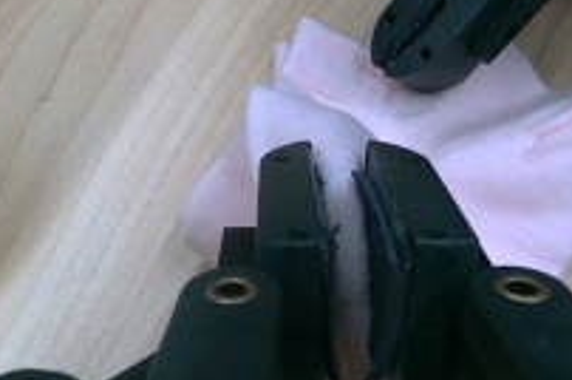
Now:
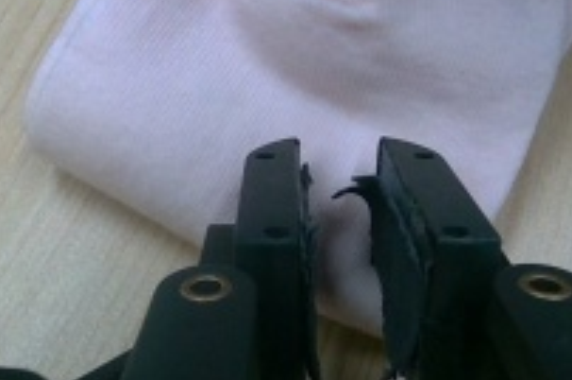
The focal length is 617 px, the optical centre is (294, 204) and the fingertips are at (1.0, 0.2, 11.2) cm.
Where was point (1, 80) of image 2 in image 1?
[147, 178]
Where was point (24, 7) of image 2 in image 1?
[167, 113]
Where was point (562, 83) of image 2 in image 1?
out of view
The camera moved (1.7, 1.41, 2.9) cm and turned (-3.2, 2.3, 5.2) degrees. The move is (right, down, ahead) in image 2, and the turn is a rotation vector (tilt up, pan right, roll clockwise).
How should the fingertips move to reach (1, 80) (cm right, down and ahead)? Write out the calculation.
In image 1: (147, 178)
Lens distortion: small
Without the rotation = (147, 178) rotated by (3.2, -2.3, -5.2) degrees = (117, 158)
Shift in x = 117 − 1 = 116 px
Pixels from centre = 117 − 294 = -177 px
Depth = (focal length × move right − pixels from centre × move ahead) / shift = (617 × 1.7 − (-177) × 2.9) / 116 = (1048.9 − (-513.3)) / 116 = 1562.2 / 116 = 13.5 cm
Right of the camera = (x − centre x) × depth / focal length = (1 − 294) × 13.5 / 617 = -6.4 cm
Down from the camera = (y − centre y) × depth / focal length = (80 − 204) × 13.5 / 617 = -2.7 cm
From the fingertips = (right, down, depth) − fingertips = (-6.4, -2.7, 13.5) − (1.0, 0.2, 11.2) = (-7.4, -2.9, 2.3) cm
Between the fingers? no
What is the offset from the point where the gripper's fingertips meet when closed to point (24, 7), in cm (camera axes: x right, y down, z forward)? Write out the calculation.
In image 1: (167, 113)
Lens distortion: small
Without the rotation = (167, 113) rotated by (3.2, -2.3, -5.2) degrees = (130, 90)
Shift in x = 130 − 24 = 106 px
Pixels from centre = 130 − 294 = -164 px
Depth = (focal length × move right − pixels from centre × move ahead) / shift = (617 × 1.7 − (-164) × 2.9) / 106 = (1048.9 − (-475.6)) / 106 = 1524.5 / 106 = 14.4 cm
Right of the camera = (x − centre x) × depth / focal length = (24 − 294) × 14.4 / 617 = -6.3 cm
Down from the camera = (y − centre y) × depth / focal length = (7 − 204) × 14.4 / 617 = -4.6 cm
From the fingertips = (right, down, depth) − fingertips = (-6.3, -4.6, 14.4) − (1.0, 0.2, 11.2) = (-7.3, -4.8, 3.2) cm
Between the fingers? no
